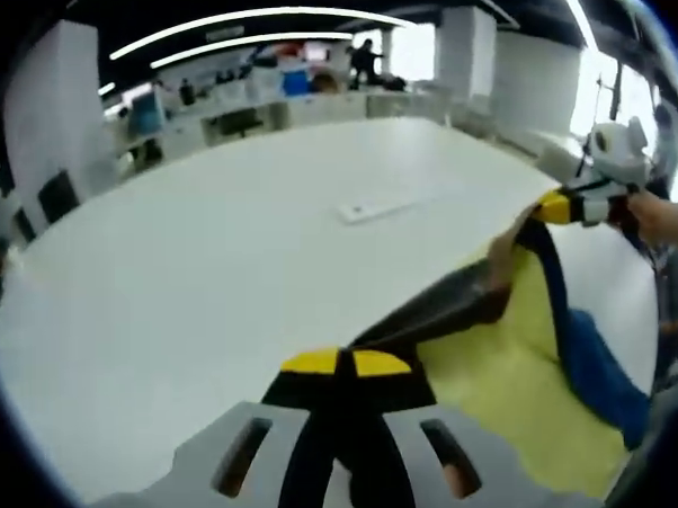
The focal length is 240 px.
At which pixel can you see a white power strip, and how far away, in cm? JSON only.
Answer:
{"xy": [381, 207], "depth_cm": 36.8}

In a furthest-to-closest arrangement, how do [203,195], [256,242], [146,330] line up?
[203,195] > [256,242] > [146,330]

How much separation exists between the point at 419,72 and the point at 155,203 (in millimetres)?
6429

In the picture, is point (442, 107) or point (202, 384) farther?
point (442, 107)

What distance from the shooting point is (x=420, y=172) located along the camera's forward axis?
1.551ft

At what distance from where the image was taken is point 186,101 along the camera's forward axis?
13.737 ft

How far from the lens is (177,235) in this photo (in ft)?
1.063

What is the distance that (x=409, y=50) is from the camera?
14.103 feet

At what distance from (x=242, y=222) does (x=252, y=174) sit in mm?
185

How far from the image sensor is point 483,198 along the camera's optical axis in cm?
40.2

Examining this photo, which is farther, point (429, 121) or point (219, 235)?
point (429, 121)

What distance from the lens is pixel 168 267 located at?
273 millimetres

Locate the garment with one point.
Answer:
(503, 377)

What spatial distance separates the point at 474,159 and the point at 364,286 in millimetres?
566

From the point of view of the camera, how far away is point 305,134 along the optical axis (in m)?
0.685

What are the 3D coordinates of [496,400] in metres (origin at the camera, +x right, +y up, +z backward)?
(0.131, -0.125, -0.141)

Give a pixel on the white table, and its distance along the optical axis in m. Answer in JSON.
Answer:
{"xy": [199, 264], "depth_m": 0.280}

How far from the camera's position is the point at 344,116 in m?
2.036

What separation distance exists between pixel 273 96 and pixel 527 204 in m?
2.189

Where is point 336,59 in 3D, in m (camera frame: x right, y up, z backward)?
(-0.118, 5.894, -5.494)
